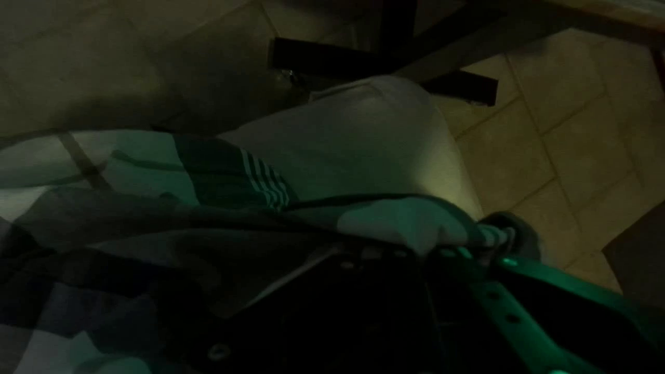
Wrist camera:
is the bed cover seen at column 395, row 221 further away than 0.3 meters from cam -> no
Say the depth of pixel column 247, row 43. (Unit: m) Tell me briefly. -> About 1.036 meters from the camera.
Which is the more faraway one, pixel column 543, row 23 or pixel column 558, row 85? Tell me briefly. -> Pixel column 558, row 85, by depth.
